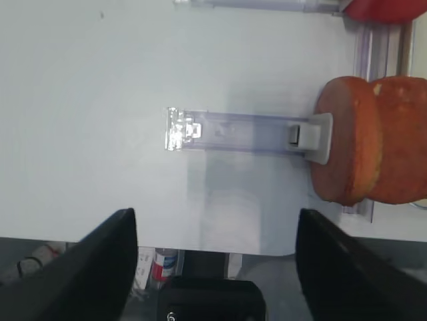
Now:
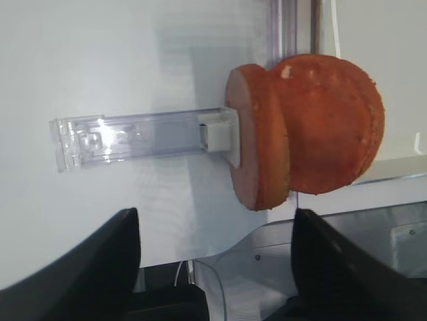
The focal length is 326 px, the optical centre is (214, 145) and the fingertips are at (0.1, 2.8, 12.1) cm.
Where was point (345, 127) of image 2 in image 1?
out of view
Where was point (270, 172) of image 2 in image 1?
[364, 160]
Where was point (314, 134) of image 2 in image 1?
[399, 144]
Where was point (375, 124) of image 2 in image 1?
out of view
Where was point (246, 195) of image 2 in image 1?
[331, 187]
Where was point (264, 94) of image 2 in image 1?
[363, 94]
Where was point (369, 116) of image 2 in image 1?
out of view
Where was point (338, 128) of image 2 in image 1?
[425, 140]
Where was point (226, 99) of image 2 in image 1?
[316, 109]
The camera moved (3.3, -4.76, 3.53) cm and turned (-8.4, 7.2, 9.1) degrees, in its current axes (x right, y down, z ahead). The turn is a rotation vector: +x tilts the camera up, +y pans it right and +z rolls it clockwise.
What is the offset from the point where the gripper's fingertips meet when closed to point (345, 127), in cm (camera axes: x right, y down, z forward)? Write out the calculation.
In image 1: out of view, so can't triangulate
Depth ≈ 19.9 cm
Right of the camera = (x - centre x) * depth / focal length = (345 - 214) * 19.9 / 326 = 8.0 cm
Down from the camera = (y - centre y) * depth / focal length = (127 - 145) * 19.9 / 326 = -1.1 cm
Offset = (right, down, depth) - fingertips = (8.0, -1.1, 19.9) - (0.1, 2.8, 12.1) = (7.9, -3.9, 7.8) cm
Between the fingers? no
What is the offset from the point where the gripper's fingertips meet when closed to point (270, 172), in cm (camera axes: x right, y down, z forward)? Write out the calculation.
In image 1: (364, 160)
Lens distortion: small
With the camera's turn undone = (364, 160) rotated by (8.4, -7.2, -9.1) degrees = (315, 93)
Parallax in y = 93 - 172 = -79 px
Pixels from centre = 93 - 145 = -52 px
Depth = (focal length * move down - pixels from centre * move ahead) / parallax = (326 * (-4.76) - (-52) * 3.53) / (-79) = (-1551.76 - (-183.56)) / (-79) = -1368.2 / (-79) = 17.3 cm
Right of the camera = (x - centre x) * depth / focal length = (270 - 214) * 17.3 / 326 = 3.0 cm
Down from the camera = (y - centre y) * depth / focal length = (172 - 145) * 17.3 / 326 = 1.4 cm
Offset = (right, down, depth) - fingertips = (3.0, 1.4, 17.3) - (0.1, 2.8, 12.1) = (2.9, -1.4, 5.2) cm
Between the fingers? no
